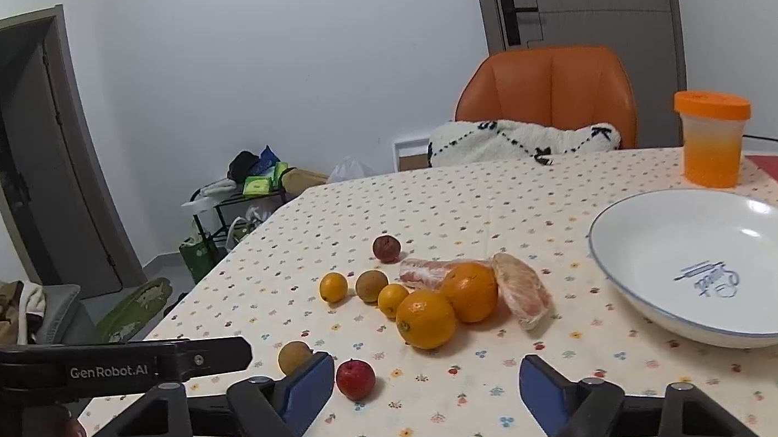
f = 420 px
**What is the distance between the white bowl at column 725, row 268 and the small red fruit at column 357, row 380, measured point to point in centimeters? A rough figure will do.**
28

